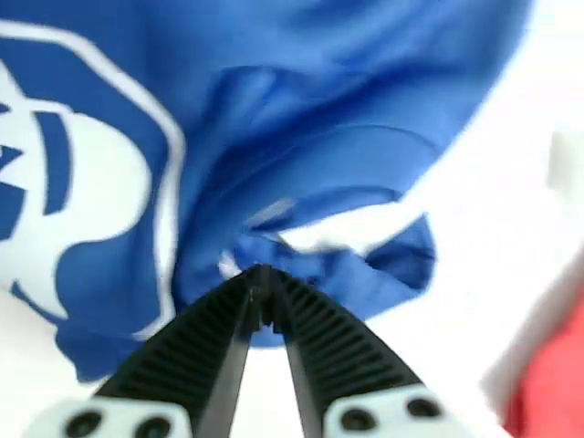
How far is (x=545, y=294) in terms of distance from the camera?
176mm

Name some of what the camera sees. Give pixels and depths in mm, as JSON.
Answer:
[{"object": "blue shirt", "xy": [311, 136], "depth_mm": 124}]

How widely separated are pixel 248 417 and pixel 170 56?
17.0 cm

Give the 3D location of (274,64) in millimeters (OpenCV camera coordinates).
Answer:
(-5, -42, 111)

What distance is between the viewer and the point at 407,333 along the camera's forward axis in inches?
7.27

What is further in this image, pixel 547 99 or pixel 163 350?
pixel 547 99

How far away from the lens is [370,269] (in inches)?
5.68

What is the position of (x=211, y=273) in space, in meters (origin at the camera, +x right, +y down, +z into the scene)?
(-0.027, 0.018, 0.138)

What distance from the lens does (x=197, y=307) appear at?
10.7cm

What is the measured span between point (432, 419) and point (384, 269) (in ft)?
0.266

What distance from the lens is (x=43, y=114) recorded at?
120 millimetres

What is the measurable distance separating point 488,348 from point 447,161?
0.090 meters

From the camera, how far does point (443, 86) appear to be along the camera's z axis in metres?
0.124

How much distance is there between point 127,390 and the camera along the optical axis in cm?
8.2

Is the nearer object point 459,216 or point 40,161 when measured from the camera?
point 40,161

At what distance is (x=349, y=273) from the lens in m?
0.144

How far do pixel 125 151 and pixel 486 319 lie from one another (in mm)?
160

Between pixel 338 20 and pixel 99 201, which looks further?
pixel 99 201
